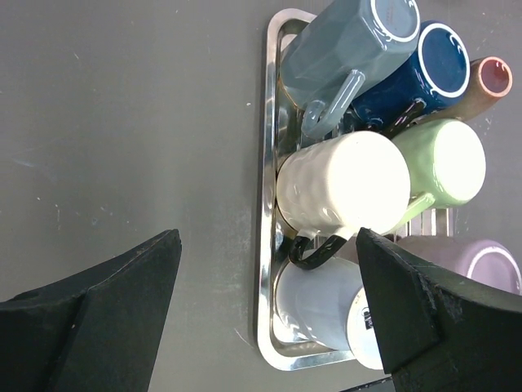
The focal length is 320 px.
Question: Quick one: in the image, is the green mug right of the metal tray at column 285, row 350 or left of it?
A. left
B. right
Answer: B

Question: Tell me if the metal tray at column 285, row 350 is up or down from the green mug in this photo.
A. up
B. down
Answer: B

